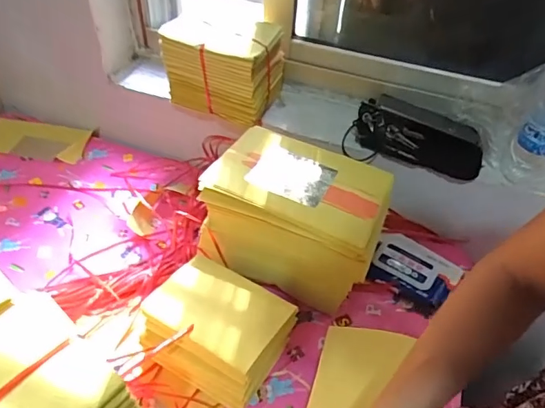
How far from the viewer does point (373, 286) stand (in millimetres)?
699

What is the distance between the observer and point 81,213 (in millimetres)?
800

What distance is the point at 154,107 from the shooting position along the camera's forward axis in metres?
0.869

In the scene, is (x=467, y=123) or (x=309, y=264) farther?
(x=467, y=123)

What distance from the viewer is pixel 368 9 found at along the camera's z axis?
53.85 inches

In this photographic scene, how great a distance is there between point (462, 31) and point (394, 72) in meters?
0.727

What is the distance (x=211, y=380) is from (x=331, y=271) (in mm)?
207

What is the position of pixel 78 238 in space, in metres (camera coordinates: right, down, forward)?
(-0.325, 0.058, 0.761)

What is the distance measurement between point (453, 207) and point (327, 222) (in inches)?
10.53

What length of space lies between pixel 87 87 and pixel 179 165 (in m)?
0.258

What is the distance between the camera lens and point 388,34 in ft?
4.015

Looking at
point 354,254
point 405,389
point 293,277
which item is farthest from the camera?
point 293,277

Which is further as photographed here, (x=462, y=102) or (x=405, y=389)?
(x=462, y=102)

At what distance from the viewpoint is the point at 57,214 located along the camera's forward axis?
793 millimetres

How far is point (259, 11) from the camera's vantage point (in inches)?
38.27

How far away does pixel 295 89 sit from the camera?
837 mm

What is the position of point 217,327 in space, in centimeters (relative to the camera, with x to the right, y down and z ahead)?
(-6.5, 14.7, 53.8)

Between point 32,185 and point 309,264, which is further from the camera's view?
point 32,185

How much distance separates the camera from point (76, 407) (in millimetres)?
325

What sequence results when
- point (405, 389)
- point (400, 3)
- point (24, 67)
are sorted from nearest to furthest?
point (405, 389) < point (24, 67) < point (400, 3)

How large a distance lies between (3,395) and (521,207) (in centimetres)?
70.4

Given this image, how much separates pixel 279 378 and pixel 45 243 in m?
0.444

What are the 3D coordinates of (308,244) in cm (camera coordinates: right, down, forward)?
(4.7, 5.3, 59.9)
